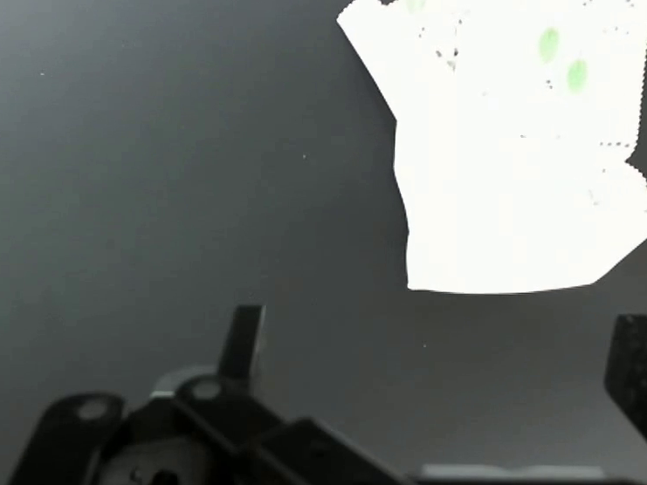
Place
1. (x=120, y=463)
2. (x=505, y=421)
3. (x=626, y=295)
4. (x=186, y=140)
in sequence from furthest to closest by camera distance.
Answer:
(x=505, y=421)
(x=626, y=295)
(x=186, y=140)
(x=120, y=463)

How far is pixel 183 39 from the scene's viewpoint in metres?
0.35

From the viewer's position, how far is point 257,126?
14.38 inches

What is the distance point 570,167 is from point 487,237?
6.0 centimetres

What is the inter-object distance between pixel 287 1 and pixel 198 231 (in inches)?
5.54

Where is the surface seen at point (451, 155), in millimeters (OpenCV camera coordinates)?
(74, -50, 370)

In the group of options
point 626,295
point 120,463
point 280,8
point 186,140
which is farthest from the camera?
point 626,295

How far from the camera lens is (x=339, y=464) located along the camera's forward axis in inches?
3.47

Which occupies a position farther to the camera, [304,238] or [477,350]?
[477,350]

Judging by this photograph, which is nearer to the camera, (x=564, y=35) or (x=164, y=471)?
(x=164, y=471)

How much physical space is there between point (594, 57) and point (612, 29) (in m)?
0.02

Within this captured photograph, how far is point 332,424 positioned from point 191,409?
0.34 metres

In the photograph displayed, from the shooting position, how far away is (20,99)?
357 mm

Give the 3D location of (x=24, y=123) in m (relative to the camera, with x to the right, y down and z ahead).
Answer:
(-0.169, -0.067, 0.362)

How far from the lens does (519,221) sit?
37.6cm

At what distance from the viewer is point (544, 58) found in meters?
0.35

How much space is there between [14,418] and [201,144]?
9.18 inches

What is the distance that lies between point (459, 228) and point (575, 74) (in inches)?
4.16

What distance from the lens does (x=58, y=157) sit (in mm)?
369

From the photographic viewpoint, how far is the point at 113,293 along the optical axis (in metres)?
0.40

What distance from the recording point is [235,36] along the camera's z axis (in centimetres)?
34.9

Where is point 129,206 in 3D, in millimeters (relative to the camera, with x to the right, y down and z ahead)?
(-115, -21, 380)

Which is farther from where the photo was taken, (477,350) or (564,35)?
(477,350)
